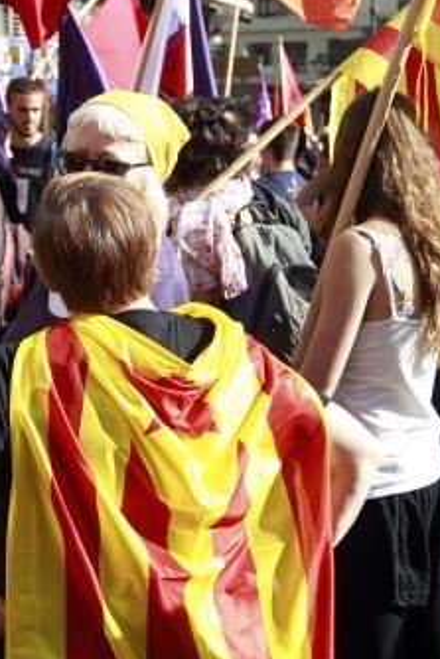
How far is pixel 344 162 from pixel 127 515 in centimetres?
119

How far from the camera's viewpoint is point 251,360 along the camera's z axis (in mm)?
1944

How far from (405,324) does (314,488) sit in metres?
0.67

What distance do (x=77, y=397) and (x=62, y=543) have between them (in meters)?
0.22

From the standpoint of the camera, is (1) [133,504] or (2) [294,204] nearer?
(1) [133,504]

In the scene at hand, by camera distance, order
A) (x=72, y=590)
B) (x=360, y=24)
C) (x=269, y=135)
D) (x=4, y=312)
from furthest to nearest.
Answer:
(x=360, y=24), (x=4, y=312), (x=269, y=135), (x=72, y=590)

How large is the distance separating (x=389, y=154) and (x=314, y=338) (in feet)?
1.47

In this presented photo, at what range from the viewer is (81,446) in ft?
5.75

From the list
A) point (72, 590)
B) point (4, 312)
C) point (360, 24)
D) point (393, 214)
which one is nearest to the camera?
point (72, 590)

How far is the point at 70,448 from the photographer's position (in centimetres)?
174

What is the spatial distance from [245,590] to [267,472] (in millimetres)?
194

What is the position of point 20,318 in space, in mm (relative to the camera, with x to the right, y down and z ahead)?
(-448, -24, 2577)

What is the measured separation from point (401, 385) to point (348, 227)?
1.21 feet

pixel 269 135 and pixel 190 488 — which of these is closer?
pixel 190 488

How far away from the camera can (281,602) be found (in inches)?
75.7

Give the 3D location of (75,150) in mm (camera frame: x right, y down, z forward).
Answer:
(-362, -449, 2884)

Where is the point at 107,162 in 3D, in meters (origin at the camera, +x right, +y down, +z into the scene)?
(-0.28, -0.41, 2.84)

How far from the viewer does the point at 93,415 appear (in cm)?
176

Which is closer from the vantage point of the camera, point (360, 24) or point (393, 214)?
point (393, 214)

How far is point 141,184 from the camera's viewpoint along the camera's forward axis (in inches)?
111

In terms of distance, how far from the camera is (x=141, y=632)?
1.76m

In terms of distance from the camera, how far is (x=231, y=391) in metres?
1.87

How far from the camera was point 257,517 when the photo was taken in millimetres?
1900
